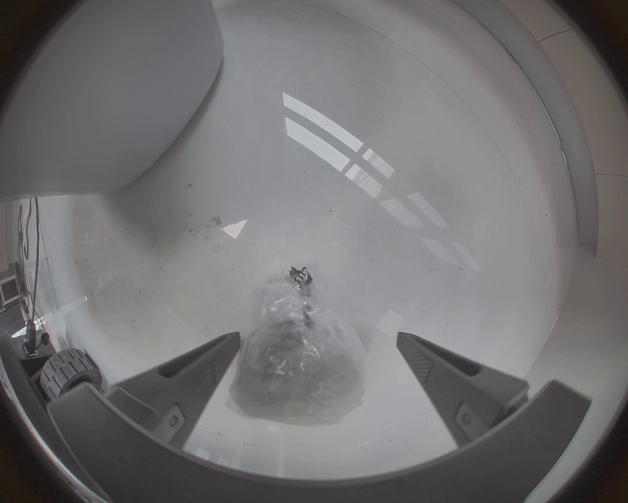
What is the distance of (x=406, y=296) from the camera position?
4.94 inches

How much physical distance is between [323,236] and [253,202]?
0.054 metres

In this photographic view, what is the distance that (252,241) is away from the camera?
10.9cm

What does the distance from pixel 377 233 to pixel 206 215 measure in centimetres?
12.3

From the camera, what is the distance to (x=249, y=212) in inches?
4.27

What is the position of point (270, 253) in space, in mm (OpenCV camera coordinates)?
(-29, 1, 111)

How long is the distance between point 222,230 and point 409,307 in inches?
6.13

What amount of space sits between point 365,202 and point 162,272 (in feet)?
0.528

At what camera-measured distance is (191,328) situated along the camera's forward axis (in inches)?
4.05

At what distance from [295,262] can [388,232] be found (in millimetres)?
72

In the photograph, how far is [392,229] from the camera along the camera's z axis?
0.123 metres

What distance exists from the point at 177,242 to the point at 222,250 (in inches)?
1.46

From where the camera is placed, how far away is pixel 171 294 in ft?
0.329

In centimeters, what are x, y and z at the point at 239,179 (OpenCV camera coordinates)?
(-5.3, -5.0, 10.7)

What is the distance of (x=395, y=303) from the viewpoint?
0.124m

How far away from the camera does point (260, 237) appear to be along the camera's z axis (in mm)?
110

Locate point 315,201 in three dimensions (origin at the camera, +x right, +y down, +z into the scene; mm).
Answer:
(1, -34, 115)
